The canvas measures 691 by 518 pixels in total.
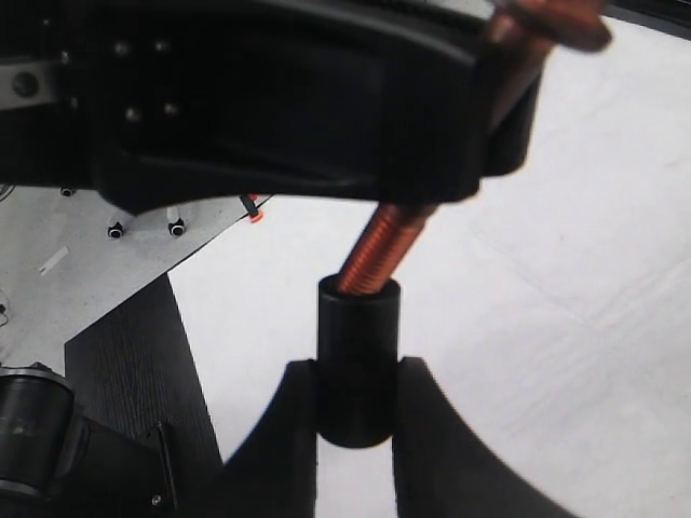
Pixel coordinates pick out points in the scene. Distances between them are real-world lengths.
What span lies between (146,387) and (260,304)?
0.502 ft

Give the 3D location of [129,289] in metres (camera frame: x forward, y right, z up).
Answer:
(2.163, -0.901, -0.212)

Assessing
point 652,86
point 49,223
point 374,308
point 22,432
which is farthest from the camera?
point 49,223

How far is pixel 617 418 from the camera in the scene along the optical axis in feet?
1.170

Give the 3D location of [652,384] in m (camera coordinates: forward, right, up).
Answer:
(0.360, 0.203, -0.099)

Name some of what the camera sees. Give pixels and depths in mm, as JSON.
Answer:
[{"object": "black sleeve", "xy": [356, 362], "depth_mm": 109}]

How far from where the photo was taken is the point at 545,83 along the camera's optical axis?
591 mm

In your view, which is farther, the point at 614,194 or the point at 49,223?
the point at 49,223

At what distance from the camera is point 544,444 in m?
0.367

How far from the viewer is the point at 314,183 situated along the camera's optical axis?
79 mm

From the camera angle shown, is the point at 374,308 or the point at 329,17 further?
the point at 374,308

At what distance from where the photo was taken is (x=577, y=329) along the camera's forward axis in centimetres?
40.6

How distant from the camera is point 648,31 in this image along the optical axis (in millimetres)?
569

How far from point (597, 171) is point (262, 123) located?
47.5 cm

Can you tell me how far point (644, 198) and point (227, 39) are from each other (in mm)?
459

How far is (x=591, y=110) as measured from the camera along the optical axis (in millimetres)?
537

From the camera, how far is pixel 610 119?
518 mm

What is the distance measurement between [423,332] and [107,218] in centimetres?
250.8
